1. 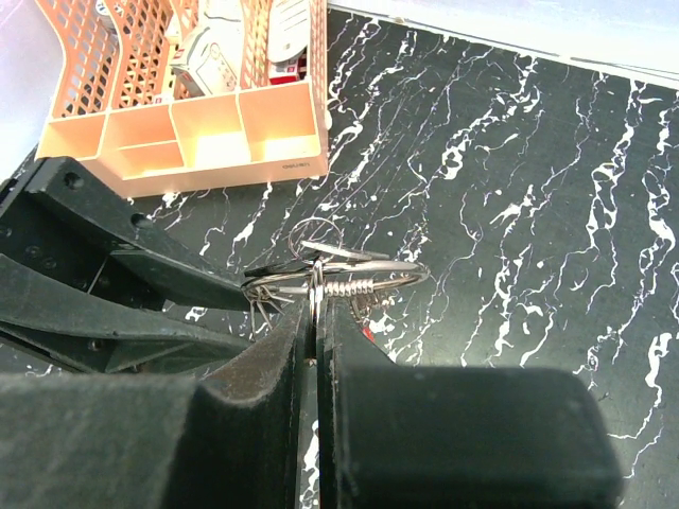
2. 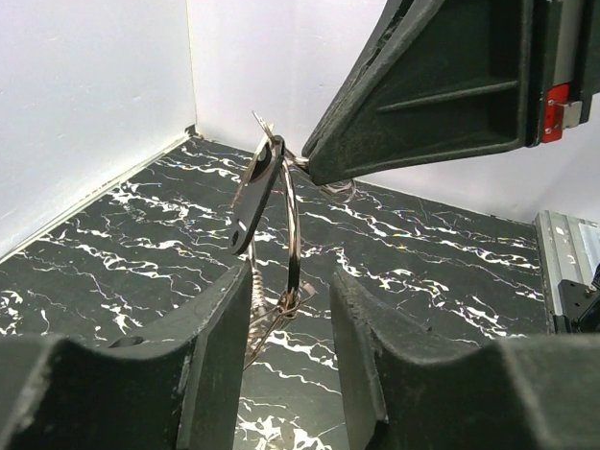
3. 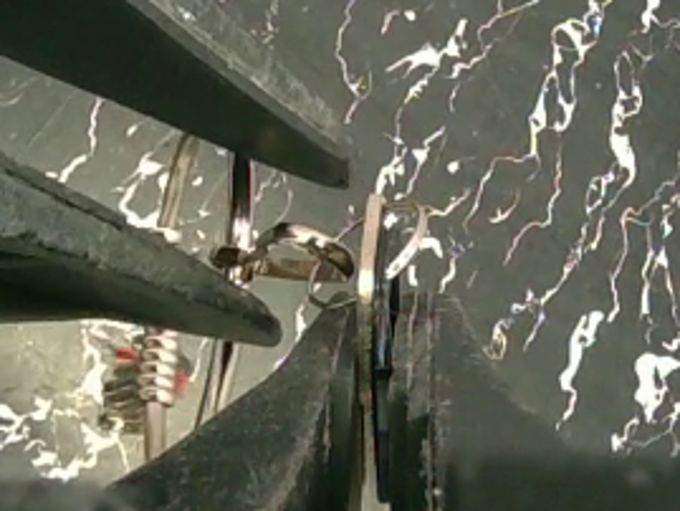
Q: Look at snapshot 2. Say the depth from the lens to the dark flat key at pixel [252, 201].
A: 0.147 m.
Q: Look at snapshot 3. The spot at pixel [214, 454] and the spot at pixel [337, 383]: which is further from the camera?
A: The spot at pixel [337, 383].
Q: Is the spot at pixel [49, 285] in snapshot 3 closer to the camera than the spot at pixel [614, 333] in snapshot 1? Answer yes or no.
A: Yes.
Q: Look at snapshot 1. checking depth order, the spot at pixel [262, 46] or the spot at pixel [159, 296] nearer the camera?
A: The spot at pixel [159, 296].
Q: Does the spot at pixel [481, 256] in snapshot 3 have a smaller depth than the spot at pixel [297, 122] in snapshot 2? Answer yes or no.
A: Yes.
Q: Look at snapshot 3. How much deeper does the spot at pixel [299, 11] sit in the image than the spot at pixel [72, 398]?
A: 0.076 m.
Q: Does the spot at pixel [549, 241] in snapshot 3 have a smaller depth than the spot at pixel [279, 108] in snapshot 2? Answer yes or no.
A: Yes.
